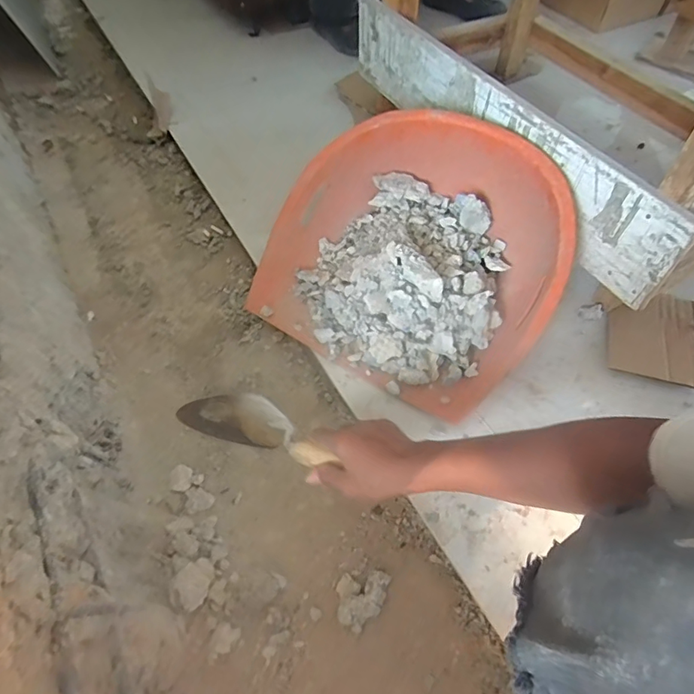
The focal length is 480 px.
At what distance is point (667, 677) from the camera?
6.89 inches

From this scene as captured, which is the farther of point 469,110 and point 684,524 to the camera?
point 469,110

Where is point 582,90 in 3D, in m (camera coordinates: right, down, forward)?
(0.546, -0.592, 1.081)

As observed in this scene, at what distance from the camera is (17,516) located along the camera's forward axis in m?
0.430

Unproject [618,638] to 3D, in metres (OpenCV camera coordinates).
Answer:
(0.114, 0.122, 0.192)

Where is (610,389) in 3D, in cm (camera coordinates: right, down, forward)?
(37.9, 6.1, 66.2)

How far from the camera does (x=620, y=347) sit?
0.692 metres

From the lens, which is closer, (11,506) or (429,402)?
(11,506)

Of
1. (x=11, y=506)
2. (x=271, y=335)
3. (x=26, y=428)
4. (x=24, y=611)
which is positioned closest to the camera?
(x=24, y=611)

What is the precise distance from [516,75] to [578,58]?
212mm

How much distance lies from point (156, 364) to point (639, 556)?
694mm

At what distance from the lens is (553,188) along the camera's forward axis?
25.55 inches

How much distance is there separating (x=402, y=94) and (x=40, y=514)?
91.8 cm

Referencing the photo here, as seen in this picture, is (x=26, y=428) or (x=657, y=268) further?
(x=657, y=268)

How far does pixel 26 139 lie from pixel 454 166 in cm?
94.3

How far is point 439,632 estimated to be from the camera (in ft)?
1.749

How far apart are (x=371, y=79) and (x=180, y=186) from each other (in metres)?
0.464

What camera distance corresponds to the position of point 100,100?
119.1 centimetres

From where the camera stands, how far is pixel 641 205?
58.8cm

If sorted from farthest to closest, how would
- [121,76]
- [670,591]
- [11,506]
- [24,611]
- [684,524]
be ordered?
1. [121,76]
2. [11,506]
3. [24,611]
4. [684,524]
5. [670,591]

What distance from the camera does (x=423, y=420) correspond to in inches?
25.38

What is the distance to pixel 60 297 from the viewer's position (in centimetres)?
75.1

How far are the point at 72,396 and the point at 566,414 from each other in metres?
0.651
